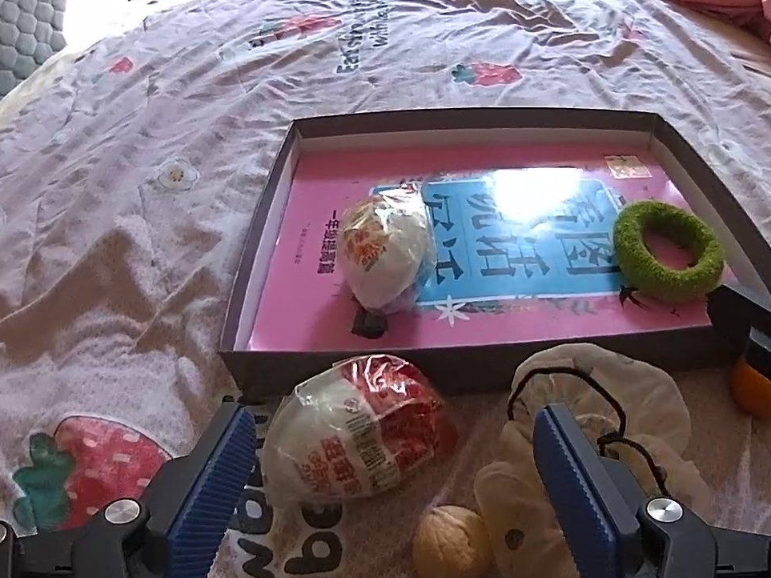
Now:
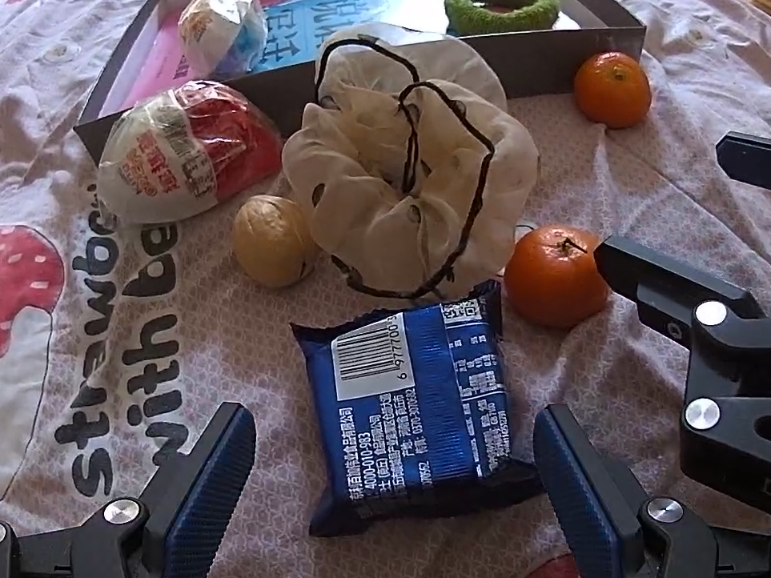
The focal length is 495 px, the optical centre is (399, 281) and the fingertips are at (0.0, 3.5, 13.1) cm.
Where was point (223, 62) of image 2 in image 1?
[394, 302]
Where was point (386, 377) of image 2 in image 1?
out of view
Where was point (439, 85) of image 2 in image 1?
[645, 446]
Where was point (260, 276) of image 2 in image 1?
out of view
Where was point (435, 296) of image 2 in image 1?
out of view
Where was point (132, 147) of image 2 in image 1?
[314, 449]
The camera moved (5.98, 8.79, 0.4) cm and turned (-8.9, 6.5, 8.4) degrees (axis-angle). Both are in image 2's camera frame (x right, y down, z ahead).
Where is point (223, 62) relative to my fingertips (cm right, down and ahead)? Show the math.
Same point in image 1: (394, 302)
Lens distortion: too large to triangulate
Estimated depth ~ 22.4 cm
Right of the camera ~ -9.0 cm
Down from the camera ~ -11.2 cm
From the fingertips = (right, down, depth) - fingertips = (-9.0, -11.2, 22.4) - (0.0, 3.5, 13.1) = (-9.0, -14.7, 9.3) cm
Is that point where the fingertips would close? no
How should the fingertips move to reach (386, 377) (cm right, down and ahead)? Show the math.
Same point in image 1: out of view, so can't triangulate
Estimated depth ~ 13.3 cm
Right of the camera = (x - centre x) * depth / focal length = (386 - 399) * 13.3 / 495 = -0.3 cm
Down from the camera = (y - centre y) * depth / focal length = (377 - 281) * 13.3 / 495 = 2.6 cm
From the fingertips = (right, down, depth) - fingertips = (-0.3, 2.6, 13.3) - (0.0, 3.5, 13.1) = (-0.3, -0.9, 0.2) cm
Is that point where the fingertips would close? yes
